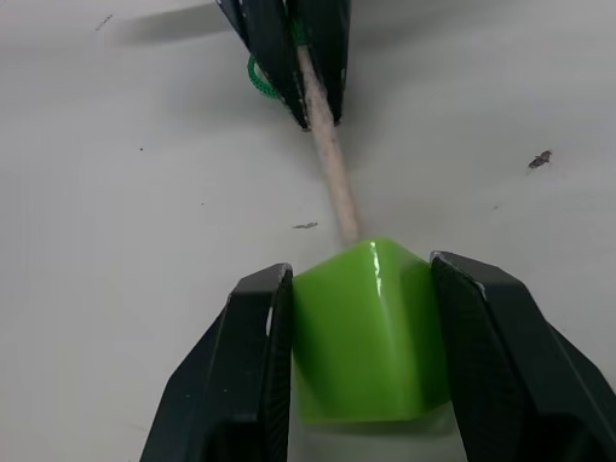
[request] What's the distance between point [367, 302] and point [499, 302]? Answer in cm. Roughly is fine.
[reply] Straight-line distance, point [367, 302] to point [499, 302]: 2 cm.
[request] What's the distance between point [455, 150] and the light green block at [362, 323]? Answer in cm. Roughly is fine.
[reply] Straight-line distance, point [455, 150] to the light green block at [362, 323]: 6 cm.
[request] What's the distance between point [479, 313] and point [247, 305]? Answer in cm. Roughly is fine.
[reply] Straight-line distance, point [479, 313] to point [247, 305]: 4 cm.
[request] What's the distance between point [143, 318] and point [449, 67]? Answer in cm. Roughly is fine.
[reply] Straight-line distance, point [143, 318] to point [449, 67]: 10 cm.
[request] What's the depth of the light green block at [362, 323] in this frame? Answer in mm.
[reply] The light green block at [362, 323] appears at a camera distance of 82 mm.
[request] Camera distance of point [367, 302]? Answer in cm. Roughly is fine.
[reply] Point [367, 302] is at a depth of 8 cm.
